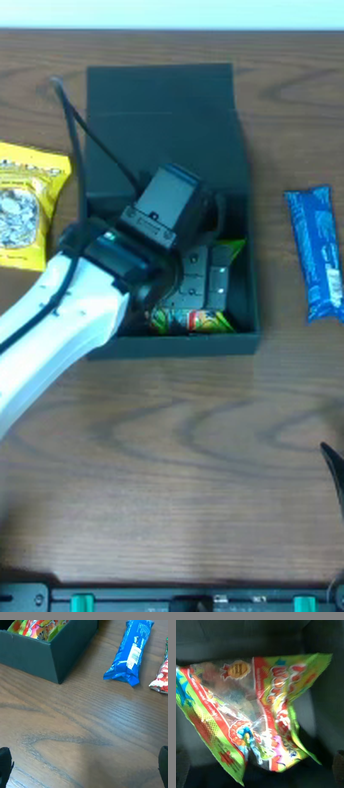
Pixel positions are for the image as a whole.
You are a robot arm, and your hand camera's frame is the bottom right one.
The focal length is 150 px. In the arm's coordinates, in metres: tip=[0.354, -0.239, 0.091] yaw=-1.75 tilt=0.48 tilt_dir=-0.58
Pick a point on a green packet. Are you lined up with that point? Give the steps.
Green packet: pixel (248, 713)
Where the gripper would land: (246, 734)
Error right in the picture ≈ 0.003 m
Error up in the picture ≈ 0.023 m
Picture right, in the arm's axes = (cos(yaw), sin(yaw)) = (cos(-1.75), sin(-1.75)) = (-0.178, -0.984)
Picture up, in the arm's axes = (-sin(yaw), cos(yaw)) = (0.984, -0.178)
Move = error right × picture right + error up × picture up = 0.003 × (-0.178, -0.984) + 0.023 × (0.984, -0.178) = (0.022, -0.007) m
New position = tip + move = (0.354, -0.239) + (0.022, -0.007) = (0.376, -0.246) m
Length of the move = √(0.022² + (-0.007)²) = 0.023 m
Lined up (within 0.02 m)? 0.023 ≥ 0.02, so no
